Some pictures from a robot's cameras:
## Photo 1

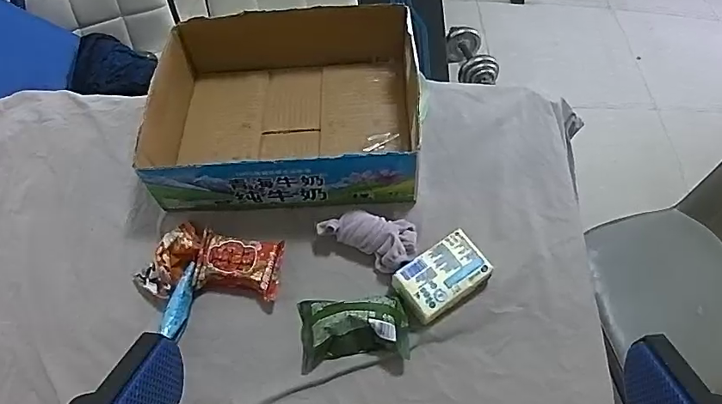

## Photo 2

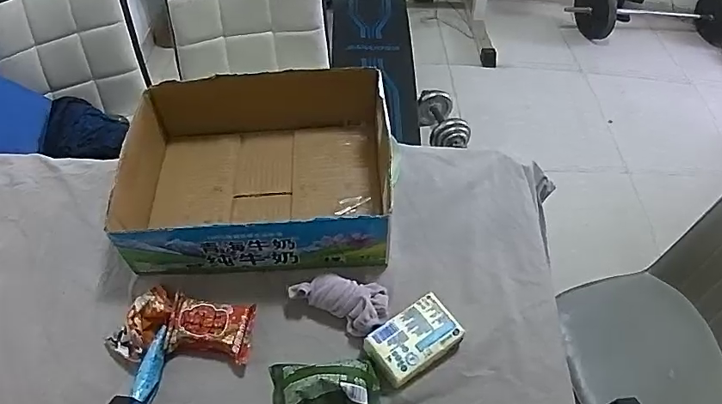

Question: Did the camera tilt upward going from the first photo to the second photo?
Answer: yes

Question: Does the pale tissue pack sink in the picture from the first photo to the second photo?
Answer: yes

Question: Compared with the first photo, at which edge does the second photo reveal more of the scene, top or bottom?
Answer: top

